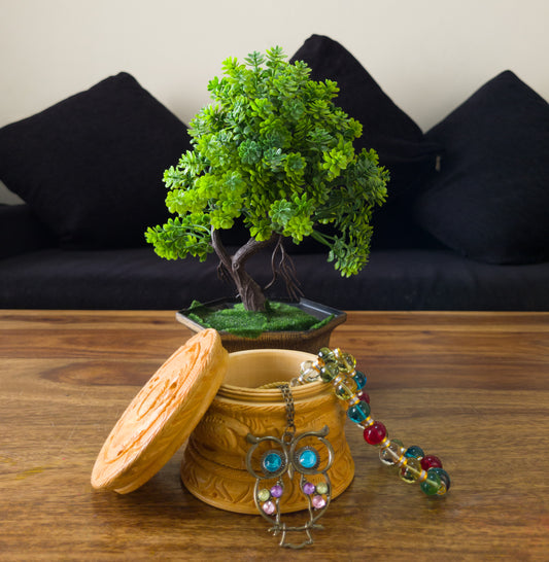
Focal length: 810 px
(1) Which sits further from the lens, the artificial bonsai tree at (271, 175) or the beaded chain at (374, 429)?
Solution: artificial bonsai tree
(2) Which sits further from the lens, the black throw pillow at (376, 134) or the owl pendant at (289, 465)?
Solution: black throw pillow
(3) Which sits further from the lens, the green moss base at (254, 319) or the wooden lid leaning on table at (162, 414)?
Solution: green moss base
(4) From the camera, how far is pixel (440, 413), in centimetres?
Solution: 54.6
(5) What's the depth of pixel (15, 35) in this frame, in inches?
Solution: 67.4
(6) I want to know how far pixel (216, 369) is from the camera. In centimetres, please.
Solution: 42.7
